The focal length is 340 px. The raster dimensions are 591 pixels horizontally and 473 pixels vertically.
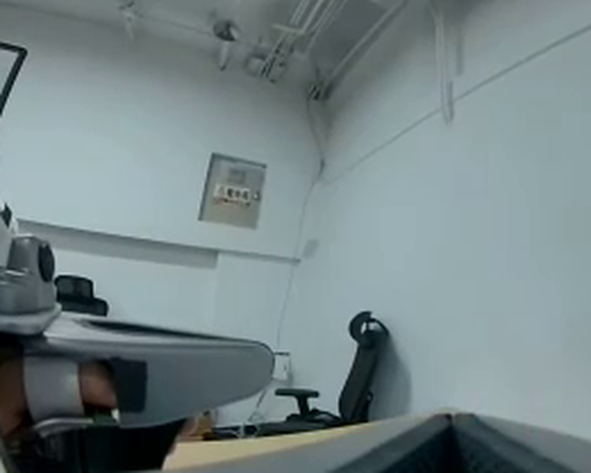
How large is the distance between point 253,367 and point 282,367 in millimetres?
2971

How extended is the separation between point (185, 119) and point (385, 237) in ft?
6.724

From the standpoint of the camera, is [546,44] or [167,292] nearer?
[546,44]

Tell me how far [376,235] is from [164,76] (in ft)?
7.564

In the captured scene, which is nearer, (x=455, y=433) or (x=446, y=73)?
(x=455, y=433)

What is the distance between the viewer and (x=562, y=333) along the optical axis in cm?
75.2

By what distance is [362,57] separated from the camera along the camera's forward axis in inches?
102.24

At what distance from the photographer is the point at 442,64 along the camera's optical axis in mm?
1544

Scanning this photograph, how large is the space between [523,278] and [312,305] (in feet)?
6.428

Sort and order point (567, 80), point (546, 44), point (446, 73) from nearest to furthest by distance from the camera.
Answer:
point (567, 80)
point (546, 44)
point (446, 73)

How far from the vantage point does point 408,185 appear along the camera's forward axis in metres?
1.726

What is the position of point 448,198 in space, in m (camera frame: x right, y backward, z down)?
(0.643, -1.376, -0.169)

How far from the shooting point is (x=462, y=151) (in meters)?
1.342

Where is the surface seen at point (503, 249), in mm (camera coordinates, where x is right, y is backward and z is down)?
(701, -1032, 44)

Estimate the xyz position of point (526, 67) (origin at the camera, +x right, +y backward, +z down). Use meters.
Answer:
(0.830, -1.044, -0.694)

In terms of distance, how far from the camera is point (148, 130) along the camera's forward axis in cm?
290.7

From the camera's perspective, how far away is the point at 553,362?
0.766 m

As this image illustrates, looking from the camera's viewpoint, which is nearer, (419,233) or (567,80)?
(567,80)

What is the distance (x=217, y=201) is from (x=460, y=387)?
238.2 cm

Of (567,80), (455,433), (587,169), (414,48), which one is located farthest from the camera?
(414,48)

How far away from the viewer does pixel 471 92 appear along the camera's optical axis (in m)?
1.346

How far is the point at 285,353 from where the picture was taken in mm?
2991

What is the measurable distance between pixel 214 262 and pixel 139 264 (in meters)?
0.578
